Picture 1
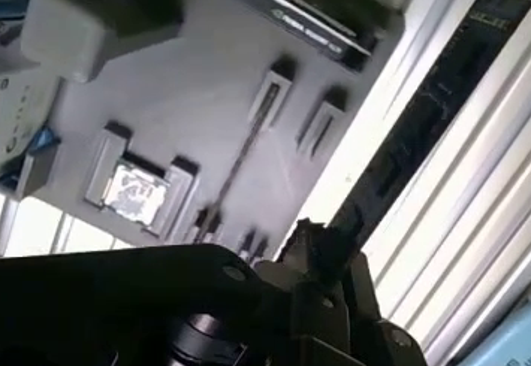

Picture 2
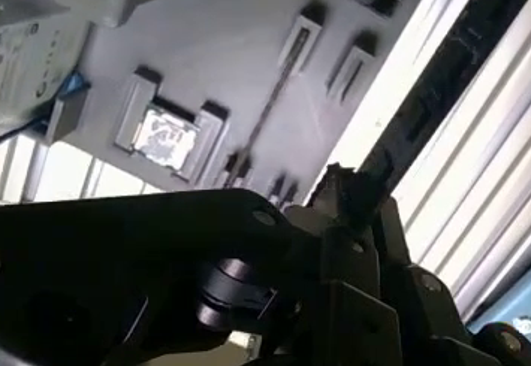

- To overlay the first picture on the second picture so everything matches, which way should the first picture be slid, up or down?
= up
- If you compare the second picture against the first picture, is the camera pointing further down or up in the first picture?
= up
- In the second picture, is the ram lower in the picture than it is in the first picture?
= no
